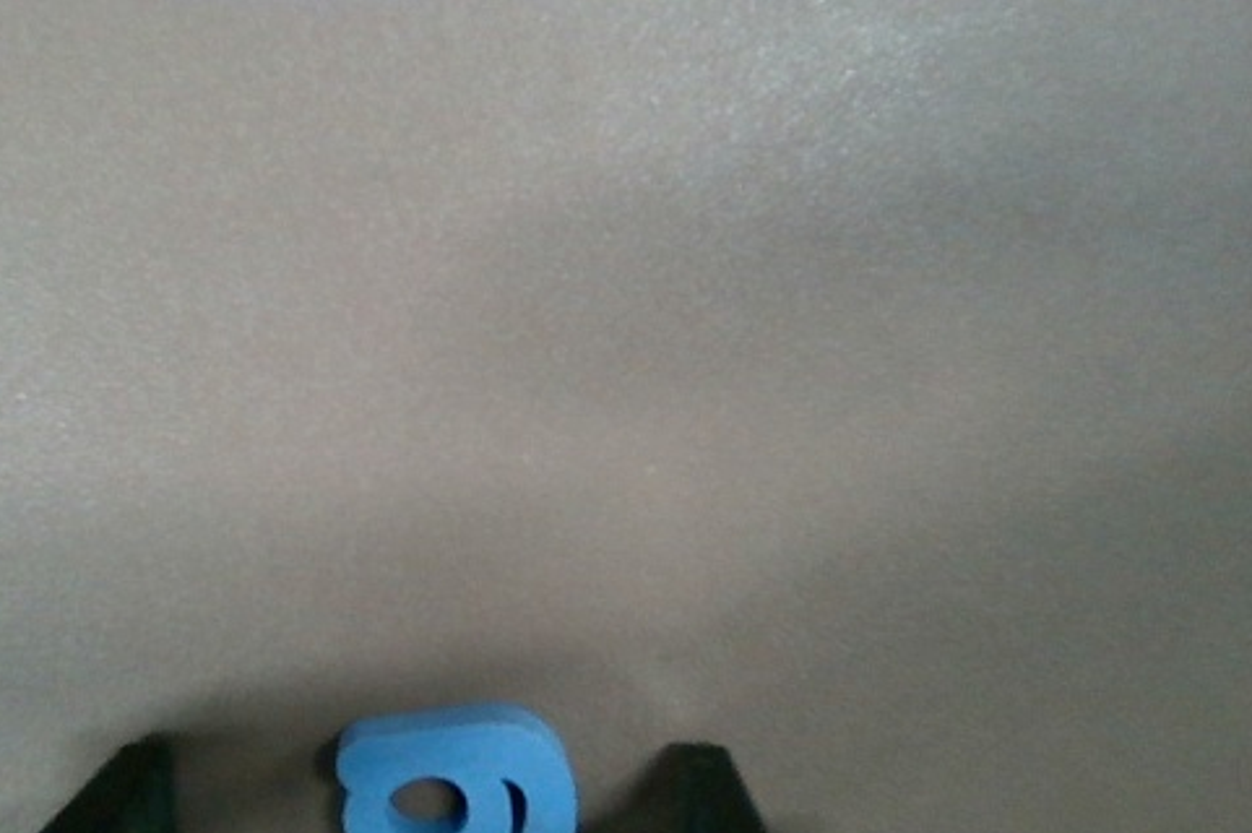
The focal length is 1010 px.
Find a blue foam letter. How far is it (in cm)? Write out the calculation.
Pixel: (490, 751)
Opposite edges: (344, 811), (574, 781)
Size in the image = √((574 - 344)² + (811 - 781)²) = 232 px
Actual size ≈ 3.2 cm
Depth = focal length · actual size / size in the image = 1010 · 3.2 / 232 = 13.9 cm
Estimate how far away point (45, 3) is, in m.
0.138
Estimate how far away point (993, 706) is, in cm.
14.9
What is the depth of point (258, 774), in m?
0.147
